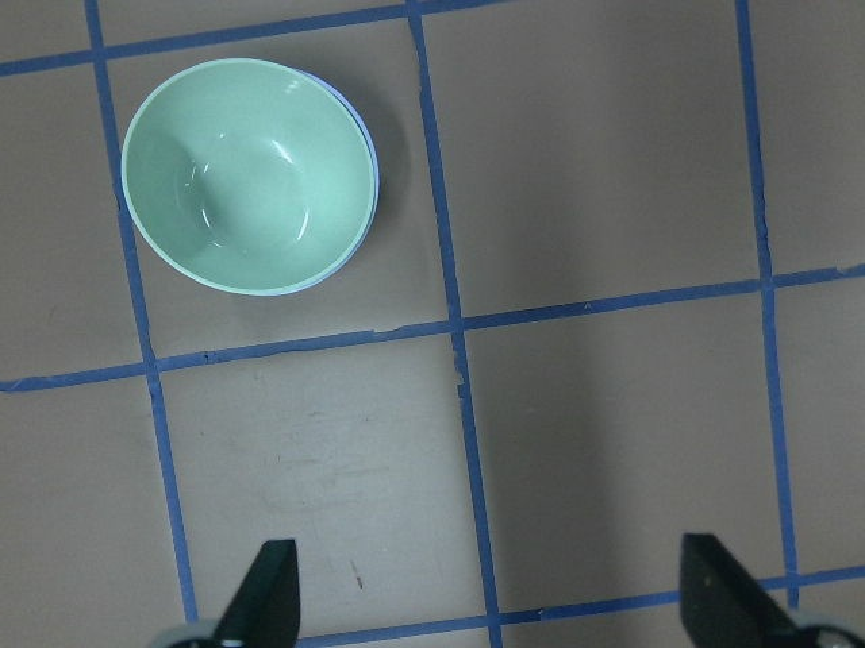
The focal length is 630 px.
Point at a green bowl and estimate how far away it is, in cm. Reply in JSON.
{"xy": [250, 168], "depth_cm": 47.3}
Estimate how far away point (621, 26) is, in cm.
46.8
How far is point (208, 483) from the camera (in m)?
0.511
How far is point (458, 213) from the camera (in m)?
0.487
